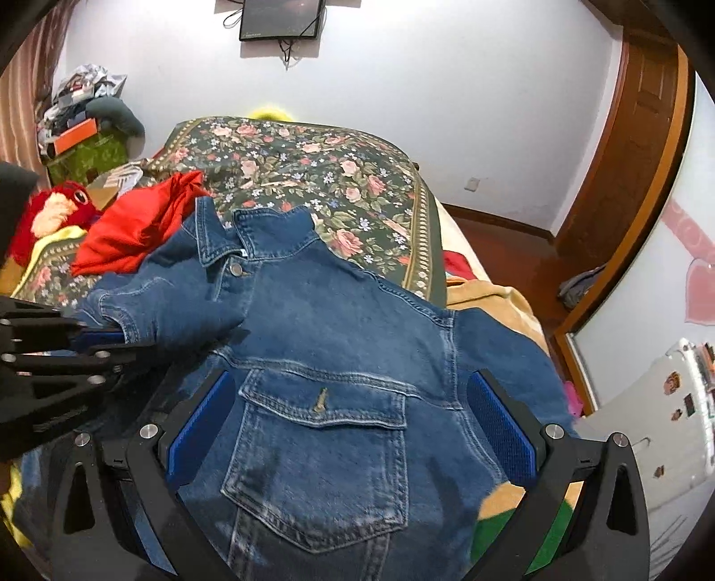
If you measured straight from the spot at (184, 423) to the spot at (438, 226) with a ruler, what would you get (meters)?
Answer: 0.554
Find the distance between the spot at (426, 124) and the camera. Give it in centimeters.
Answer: 128.6
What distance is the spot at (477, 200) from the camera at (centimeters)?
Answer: 163.0
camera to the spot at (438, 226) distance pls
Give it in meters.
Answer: 0.536
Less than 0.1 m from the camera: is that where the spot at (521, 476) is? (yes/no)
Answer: Yes
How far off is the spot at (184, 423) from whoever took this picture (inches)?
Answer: 2.7
